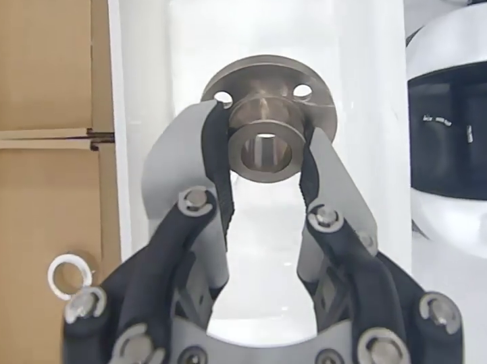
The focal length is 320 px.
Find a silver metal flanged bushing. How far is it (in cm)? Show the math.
Position in the image: (272, 97)
Edge pixels: (229, 133), (329, 91)
Apparent span = sqrt((329 - 229)**2 + (133 - 91)**2) = 108 px
Actual span ~ 4.0 cm
Distance = focal length * actual span / apparent span = 320 * 4.0 / 108 = 11.9 cm
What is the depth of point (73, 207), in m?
0.338
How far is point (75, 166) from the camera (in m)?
0.338
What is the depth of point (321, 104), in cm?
12.1
